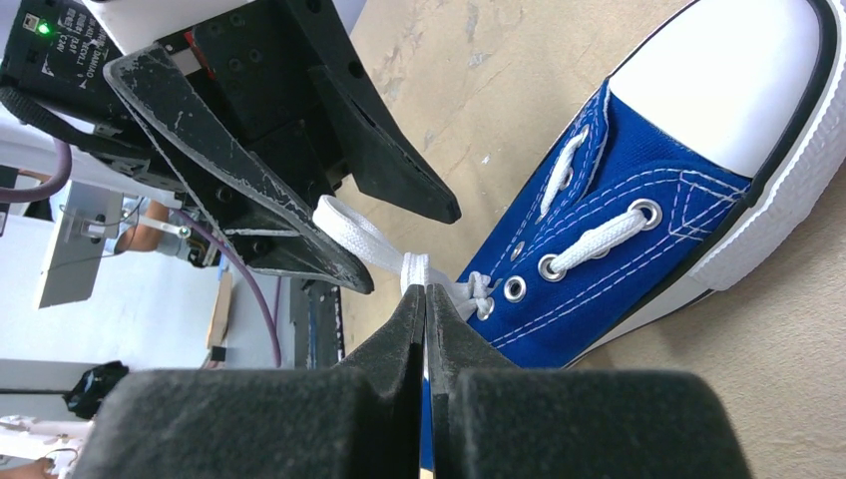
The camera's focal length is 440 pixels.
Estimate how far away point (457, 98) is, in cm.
32.4
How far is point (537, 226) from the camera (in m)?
0.169
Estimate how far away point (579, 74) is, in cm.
22.5
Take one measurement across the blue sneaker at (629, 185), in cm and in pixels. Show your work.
Real size ≈ 8.3 cm
Edges: (582, 109), (700, 298)
Apparent size = √((700 - 582)² + (298 - 109)²) = 223 px
